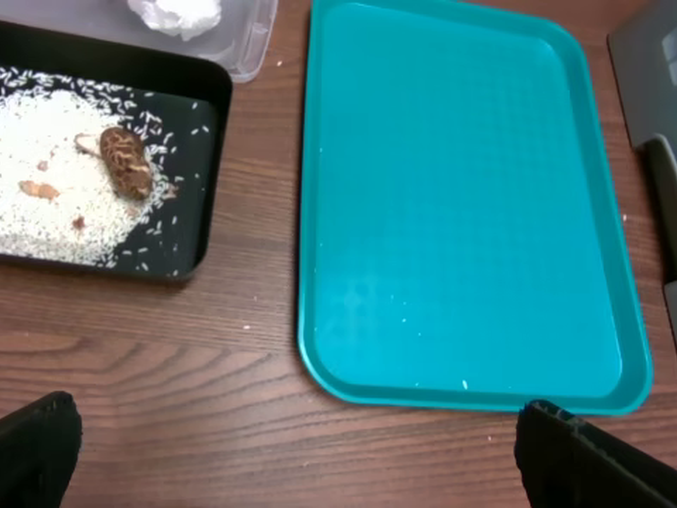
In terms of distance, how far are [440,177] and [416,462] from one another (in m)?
0.244

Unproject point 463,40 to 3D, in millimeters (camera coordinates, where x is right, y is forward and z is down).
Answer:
(132, 499, -228)

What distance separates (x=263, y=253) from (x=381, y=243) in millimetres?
100

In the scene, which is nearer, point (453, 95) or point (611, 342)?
point (611, 342)

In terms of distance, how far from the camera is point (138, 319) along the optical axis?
0.320 metres

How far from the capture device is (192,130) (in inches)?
14.89

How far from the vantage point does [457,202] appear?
42.6 cm

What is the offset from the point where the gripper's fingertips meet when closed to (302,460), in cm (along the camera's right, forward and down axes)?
(-1.7, 22.4, 11.1)

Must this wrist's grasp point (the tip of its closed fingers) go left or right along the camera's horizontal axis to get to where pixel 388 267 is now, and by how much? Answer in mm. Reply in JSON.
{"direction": "right", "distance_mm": 49}

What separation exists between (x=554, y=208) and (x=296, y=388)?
0.987ft

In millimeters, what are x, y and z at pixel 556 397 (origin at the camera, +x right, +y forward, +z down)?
(176, 386, 117)

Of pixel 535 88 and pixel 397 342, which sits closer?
pixel 397 342

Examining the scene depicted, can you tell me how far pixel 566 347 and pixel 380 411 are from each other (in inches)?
6.98

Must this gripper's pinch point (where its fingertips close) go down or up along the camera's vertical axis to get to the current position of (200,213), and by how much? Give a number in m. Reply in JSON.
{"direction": "up", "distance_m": 0.066}

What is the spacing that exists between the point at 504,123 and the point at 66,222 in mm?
411

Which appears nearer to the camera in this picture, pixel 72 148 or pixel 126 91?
pixel 72 148

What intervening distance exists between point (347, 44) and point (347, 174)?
0.146 m

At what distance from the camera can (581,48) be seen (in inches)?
21.55

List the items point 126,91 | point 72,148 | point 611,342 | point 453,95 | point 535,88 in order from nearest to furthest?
point 72,148, point 126,91, point 611,342, point 453,95, point 535,88

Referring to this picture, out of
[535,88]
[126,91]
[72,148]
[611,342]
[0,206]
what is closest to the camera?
[0,206]

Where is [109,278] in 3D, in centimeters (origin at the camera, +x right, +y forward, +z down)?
(-16.8, 32.3, 1.8)

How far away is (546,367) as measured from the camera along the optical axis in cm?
39.3

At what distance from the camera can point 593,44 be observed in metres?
0.554

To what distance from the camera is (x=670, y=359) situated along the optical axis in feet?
1.416

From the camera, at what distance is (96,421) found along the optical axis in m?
0.291

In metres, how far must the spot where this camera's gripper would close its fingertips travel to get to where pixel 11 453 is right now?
0.051

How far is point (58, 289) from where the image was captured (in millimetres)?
311
